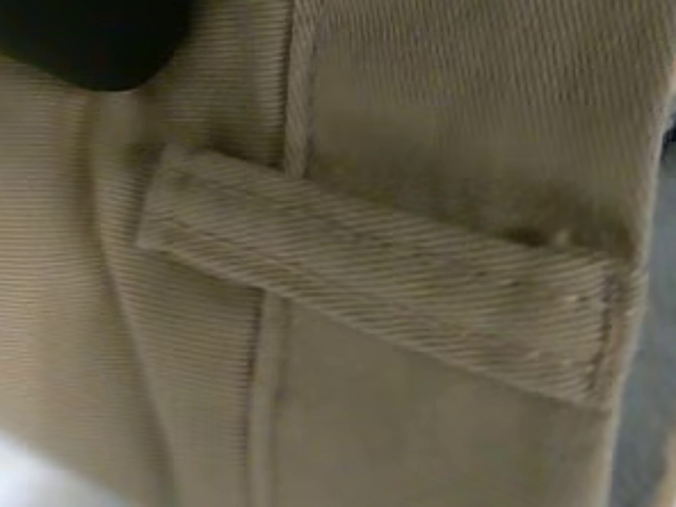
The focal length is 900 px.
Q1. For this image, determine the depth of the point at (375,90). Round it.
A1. That's 0.09 m.

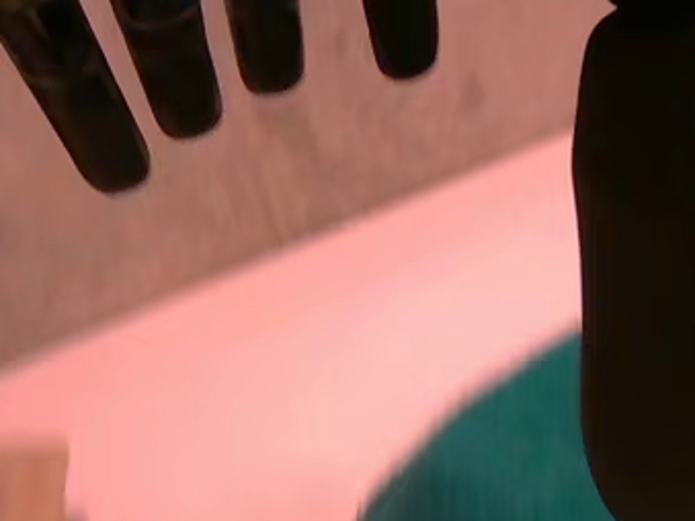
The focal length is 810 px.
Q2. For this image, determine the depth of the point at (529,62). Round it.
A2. That's 0.77 m.

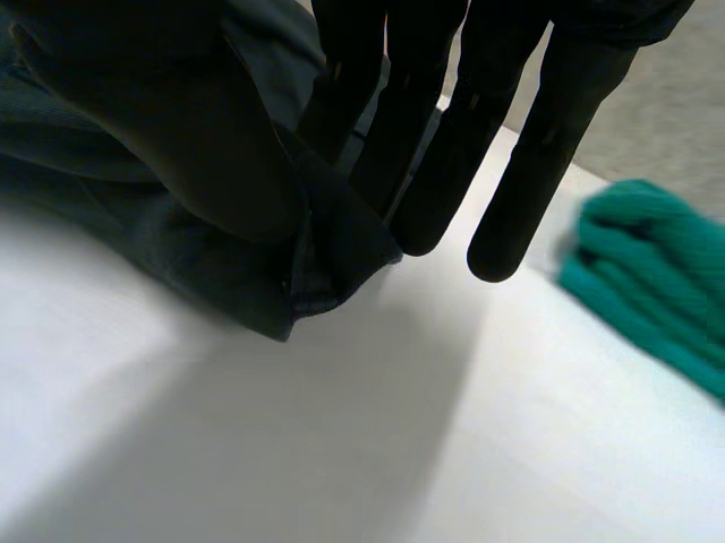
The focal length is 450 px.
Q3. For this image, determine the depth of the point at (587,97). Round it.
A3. That's 0.12 m.

